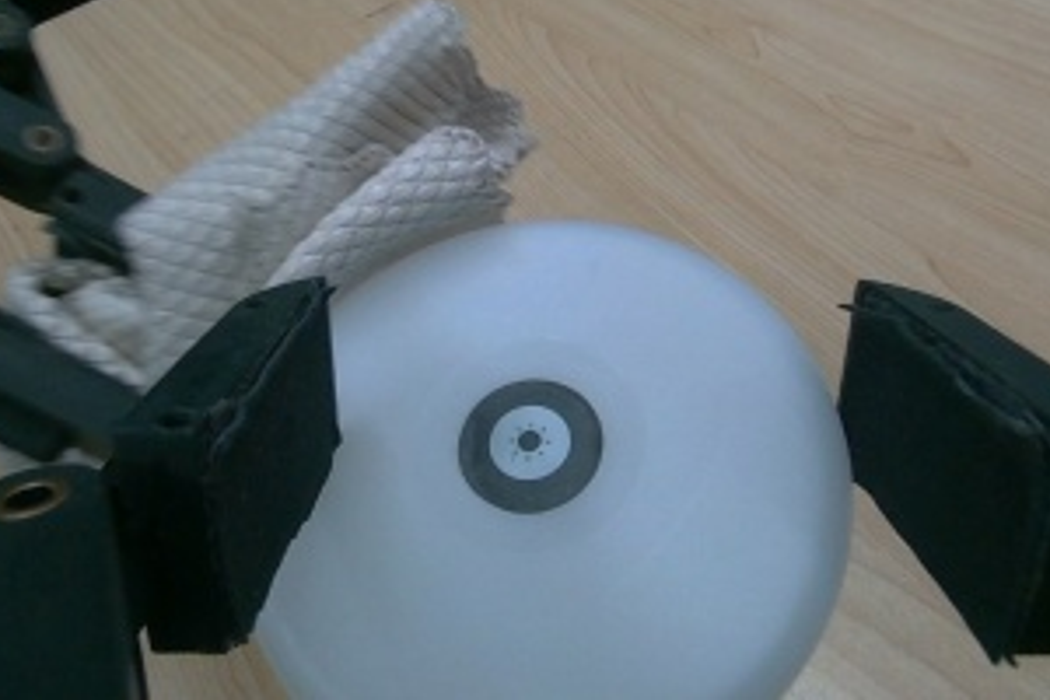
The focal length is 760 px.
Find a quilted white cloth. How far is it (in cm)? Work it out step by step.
Pixel: (369, 169)
Edge pixels: (84, 358), (491, 91)
Apparent span = sqrt((491 - 84)^2 + (358 - 91)^2) = 487 px
Physical span: about 8.0 cm
Distance = focal length * physical span / apparent span = 760 * 8.0 / 487 = 12.5 cm
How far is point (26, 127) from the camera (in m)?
0.123
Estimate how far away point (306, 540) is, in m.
0.090
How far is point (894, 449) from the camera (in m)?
0.086
